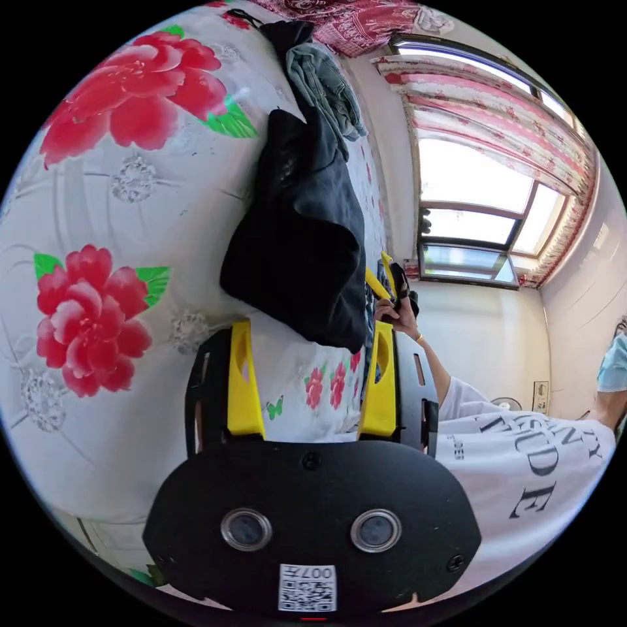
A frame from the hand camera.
Operator: What is the distance between the camera and the spot at pixel (466, 247)? Reply in plain English.
Robot: Looking through the camera, the spot at pixel (466, 247) is about 2.05 m away.
Operator: The spot at pixel (398, 187) or the spot at pixel (468, 368): which one is nearer the camera? Reply in plain English.
Robot: Of the two, the spot at pixel (398, 187) and the spot at pixel (468, 368), the one nearest the camera is the spot at pixel (398, 187).
Operator: please estimate depth for the spot at pixel (169, 393)
Reply in plain English.
Robot: The camera sees the spot at pixel (169, 393) at a depth of 0.10 m.
Operator: What's the range from the camera to the spot at pixel (345, 358)? Reply in plain English.
Robot: The distance from the camera to the spot at pixel (345, 358) is 0.54 m.
Operator: Where along the depth axis is the spot at pixel (198, 233), counting from the camera? Reply in plain English.
Robot: From the lens, the spot at pixel (198, 233) is about 0.12 m away.
